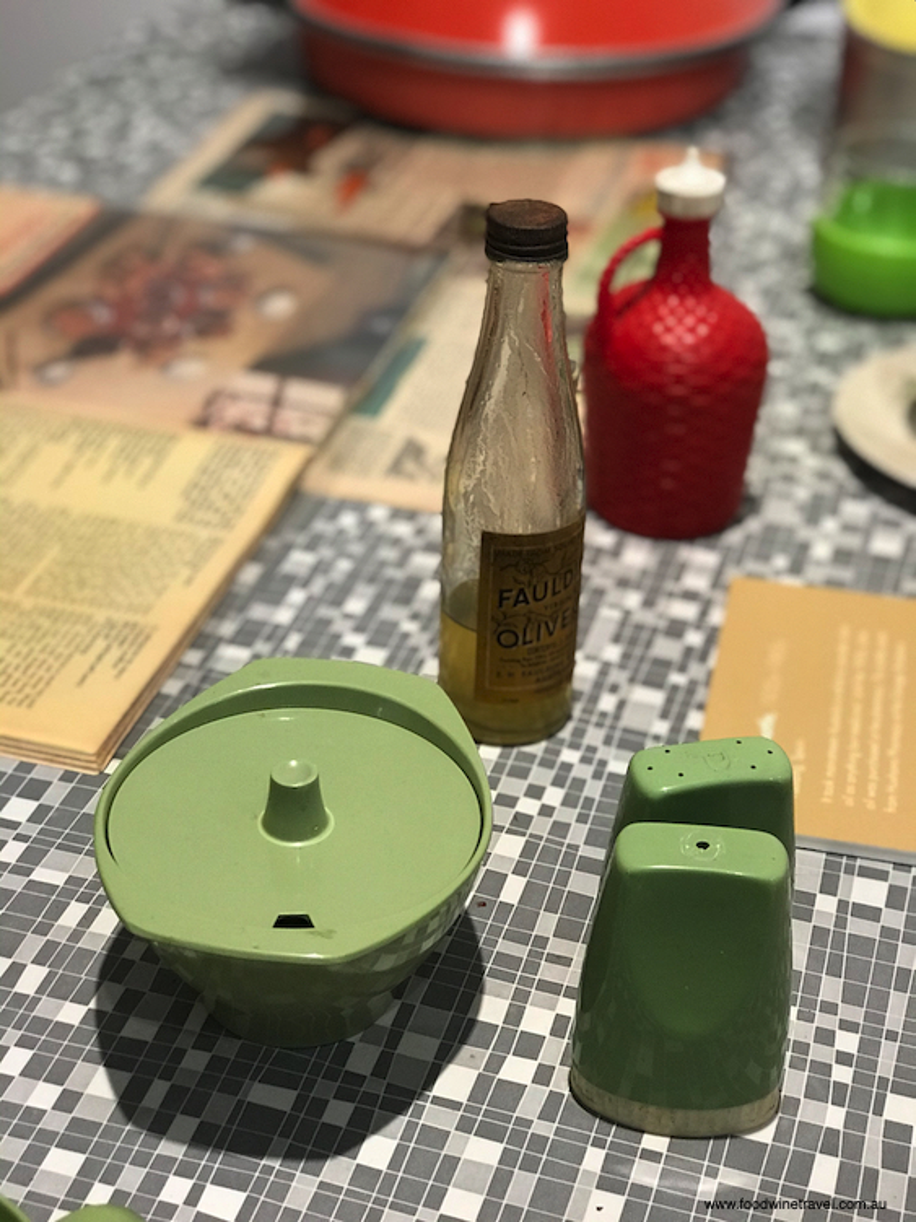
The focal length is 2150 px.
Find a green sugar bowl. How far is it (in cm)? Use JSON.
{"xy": [296, 843], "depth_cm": 62.7}
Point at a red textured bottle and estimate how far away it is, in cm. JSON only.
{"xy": [671, 378], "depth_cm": 81.1}
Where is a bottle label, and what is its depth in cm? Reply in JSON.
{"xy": [527, 612], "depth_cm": 71.7}
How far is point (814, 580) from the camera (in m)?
0.851
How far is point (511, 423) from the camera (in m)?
0.717
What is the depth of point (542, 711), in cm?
75.4
